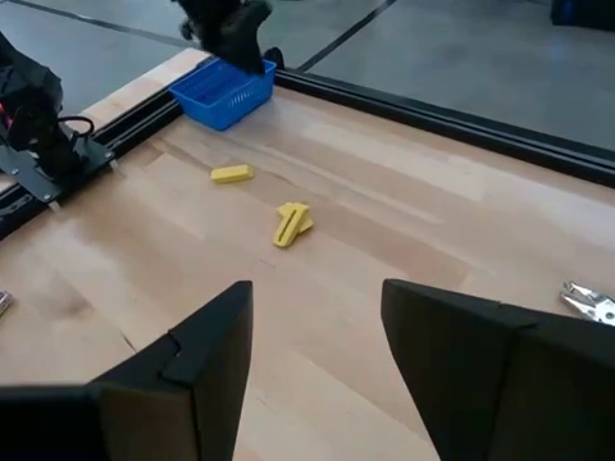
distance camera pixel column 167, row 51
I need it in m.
2.826 metres

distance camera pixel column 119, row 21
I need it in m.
3.292 metres

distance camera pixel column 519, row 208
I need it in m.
0.514 metres

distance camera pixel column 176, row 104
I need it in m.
0.715 metres

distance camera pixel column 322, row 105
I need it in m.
0.702 metres

